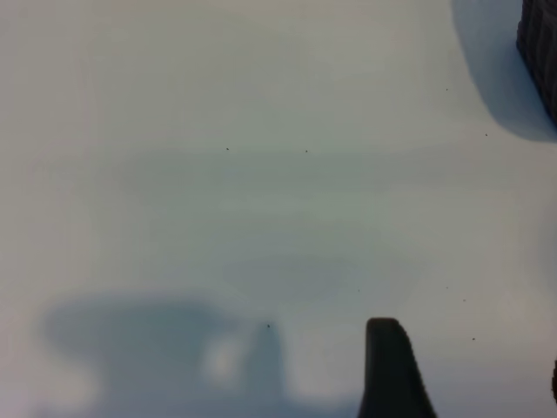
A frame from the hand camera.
### Quick one: depth of the basket at column 540, row 43?
34.5 cm.

### Which one's nearer, pixel column 105, row 376 or pixel column 362, row 146?
Pixel column 105, row 376.

### i need the depth for pixel column 438, row 78
36.3 cm.

### Is pixel column 332, row 138 at less than 50 cm from the camera? (Y/N)
Y.

### Depth estimate for pixel column 300, row 249, please.
28.8 cm.

### dist pixel column 105, row 376 to the basket at column 540, row 43?
37.6 cm.

### How far is pixel column 392, row 171 from me, looking through this camera?
31.8 cm.

